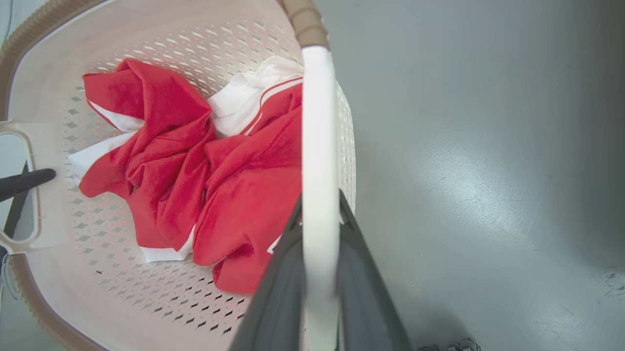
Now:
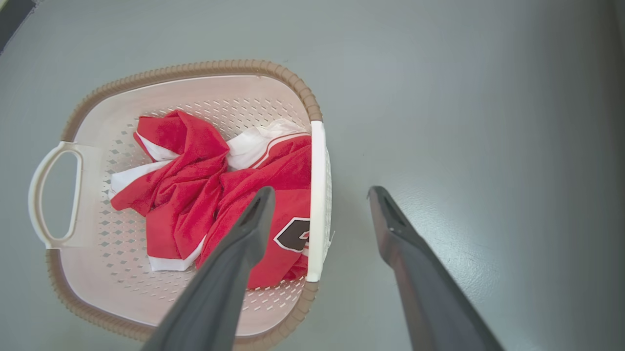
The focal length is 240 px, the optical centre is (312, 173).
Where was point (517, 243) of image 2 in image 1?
[536, 127]
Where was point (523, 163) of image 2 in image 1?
[547, 64]
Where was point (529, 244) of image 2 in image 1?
[546, 128]
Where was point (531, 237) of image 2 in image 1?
[548, 122]
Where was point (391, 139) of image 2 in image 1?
[438, 52]
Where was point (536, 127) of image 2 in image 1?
[561, 34]
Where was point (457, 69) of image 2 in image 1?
out of view
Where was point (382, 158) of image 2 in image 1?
[429, 68]
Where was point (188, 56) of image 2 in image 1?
out of view
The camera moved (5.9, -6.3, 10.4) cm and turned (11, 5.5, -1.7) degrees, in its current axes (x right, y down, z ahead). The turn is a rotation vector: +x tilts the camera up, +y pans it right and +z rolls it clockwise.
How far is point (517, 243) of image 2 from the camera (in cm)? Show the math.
Same point in image 1: (536, 127)
Lens distortion: too large to triangulate
Depth by eye ~ 24.4 cm
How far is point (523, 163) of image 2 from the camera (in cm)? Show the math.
Same point in image 1: (547, 64)
Lens distortion: too large to triangulate
Depth by eye ~ 25.4 cm
